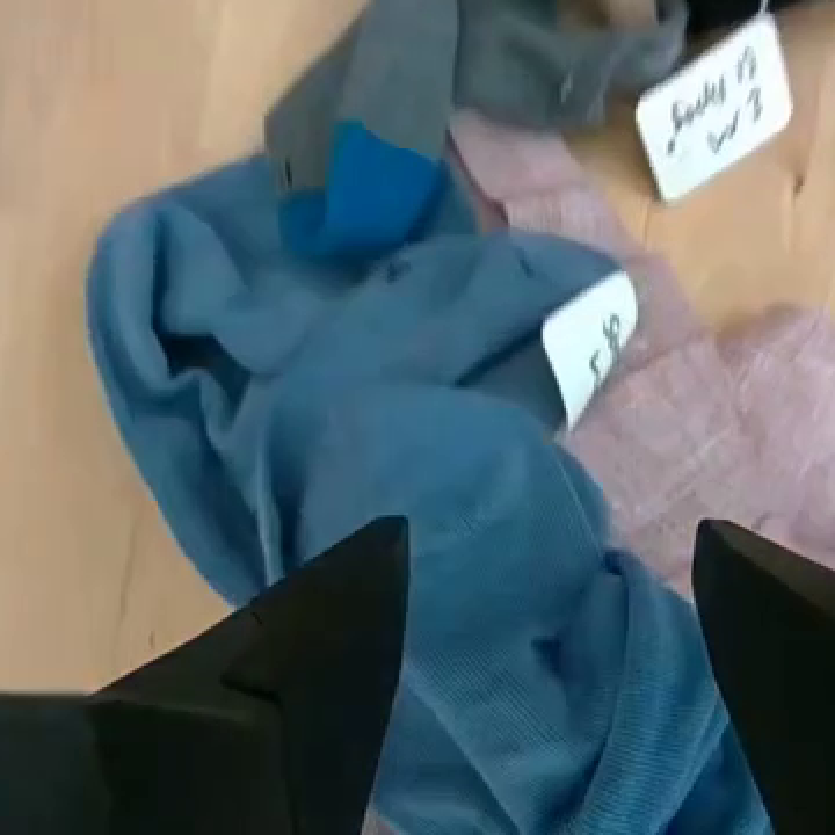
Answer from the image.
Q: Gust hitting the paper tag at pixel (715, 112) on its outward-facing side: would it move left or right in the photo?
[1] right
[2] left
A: [2]
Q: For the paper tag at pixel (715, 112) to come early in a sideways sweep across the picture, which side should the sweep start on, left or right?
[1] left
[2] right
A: [2]
